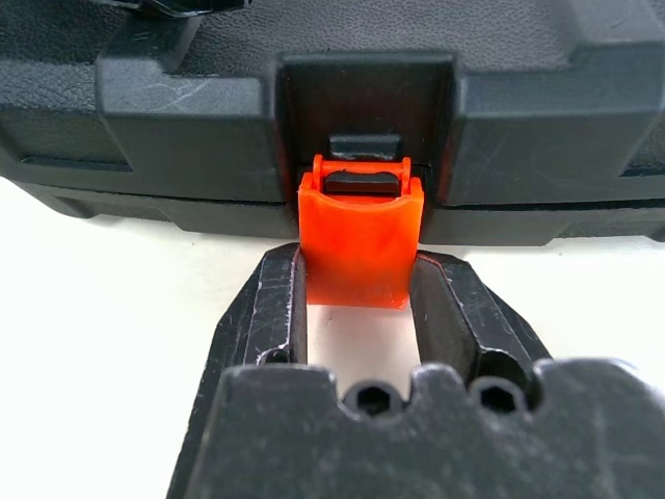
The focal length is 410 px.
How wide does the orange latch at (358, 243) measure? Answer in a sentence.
My estimate is 2.7 cm.
